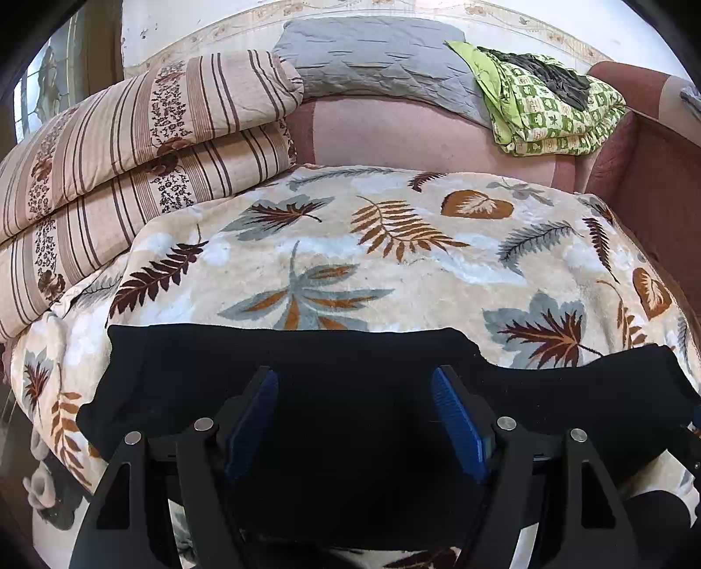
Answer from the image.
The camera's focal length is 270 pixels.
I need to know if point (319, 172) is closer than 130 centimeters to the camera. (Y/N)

Y

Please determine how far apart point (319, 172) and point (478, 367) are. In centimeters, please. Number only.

52.9

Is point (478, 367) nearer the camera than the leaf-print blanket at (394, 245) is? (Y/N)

Y

